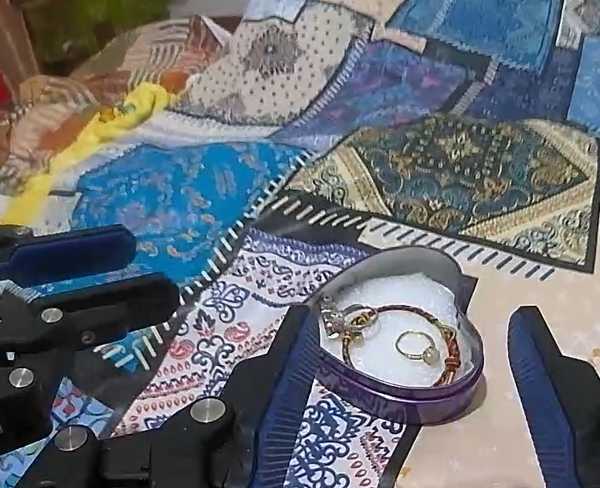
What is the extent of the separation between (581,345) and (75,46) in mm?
1796

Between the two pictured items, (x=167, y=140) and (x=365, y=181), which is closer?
(x=365, y=181)

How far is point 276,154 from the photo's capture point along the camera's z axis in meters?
0.43

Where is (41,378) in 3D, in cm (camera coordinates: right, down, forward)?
(-6.9, 3.5, 10.8)

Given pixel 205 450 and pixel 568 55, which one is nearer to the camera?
pixel 205 450

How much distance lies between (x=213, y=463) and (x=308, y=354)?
0.151 ft

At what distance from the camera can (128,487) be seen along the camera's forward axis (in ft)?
0.24

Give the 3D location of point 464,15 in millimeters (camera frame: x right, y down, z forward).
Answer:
(252, -367, 670)

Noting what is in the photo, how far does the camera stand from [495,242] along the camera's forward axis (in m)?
0.30

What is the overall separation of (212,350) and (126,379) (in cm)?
6.3

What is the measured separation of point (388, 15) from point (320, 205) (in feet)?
1.55

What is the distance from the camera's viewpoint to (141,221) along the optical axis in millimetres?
398

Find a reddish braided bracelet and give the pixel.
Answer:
(450, 354)

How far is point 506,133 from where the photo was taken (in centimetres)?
36.8

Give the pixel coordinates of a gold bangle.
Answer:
(356, 334)

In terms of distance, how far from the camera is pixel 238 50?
0.70 m

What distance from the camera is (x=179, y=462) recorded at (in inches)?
2.85

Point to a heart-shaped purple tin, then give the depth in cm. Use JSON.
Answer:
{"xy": [423, 398], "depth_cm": 21.1}

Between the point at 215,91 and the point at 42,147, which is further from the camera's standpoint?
the point at 42,147

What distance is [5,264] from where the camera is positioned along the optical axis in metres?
0.15
